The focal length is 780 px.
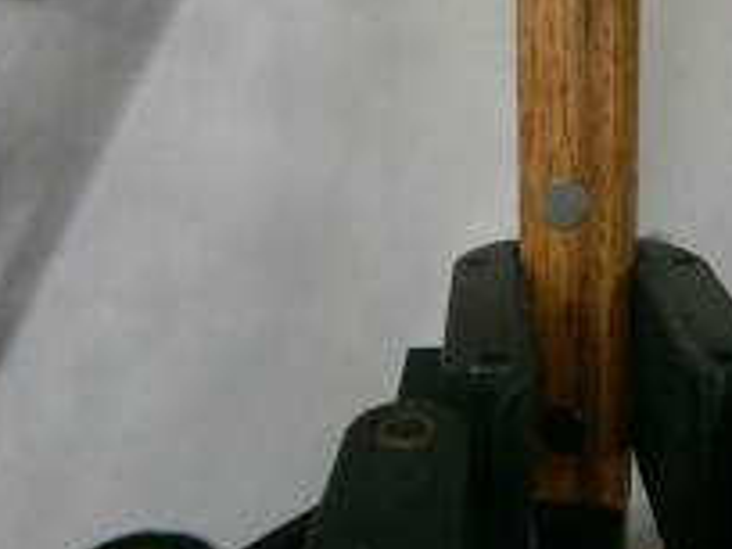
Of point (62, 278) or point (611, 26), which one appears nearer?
point (611, 26)

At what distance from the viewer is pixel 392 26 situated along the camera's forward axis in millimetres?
171

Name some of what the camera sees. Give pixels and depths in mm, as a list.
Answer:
- handle [575, 91]: 81 mm

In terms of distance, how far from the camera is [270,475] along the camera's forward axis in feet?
0.544

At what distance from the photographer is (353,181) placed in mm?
169

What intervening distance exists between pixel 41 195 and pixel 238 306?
0.048 meters

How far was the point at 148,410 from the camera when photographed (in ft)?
0.559

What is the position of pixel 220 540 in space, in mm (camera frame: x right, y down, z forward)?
(-28, 53, 166)

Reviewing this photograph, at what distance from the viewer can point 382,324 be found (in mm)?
166

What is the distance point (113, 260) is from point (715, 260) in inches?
5.02

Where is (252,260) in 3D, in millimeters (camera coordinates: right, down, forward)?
(-23, -3, 171)

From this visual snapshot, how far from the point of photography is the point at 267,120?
17.3 centimetres

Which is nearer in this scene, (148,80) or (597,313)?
(597,313)

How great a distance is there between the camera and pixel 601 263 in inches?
3.22

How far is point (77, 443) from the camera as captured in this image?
0.171 m

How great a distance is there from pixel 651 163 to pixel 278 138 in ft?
0.265
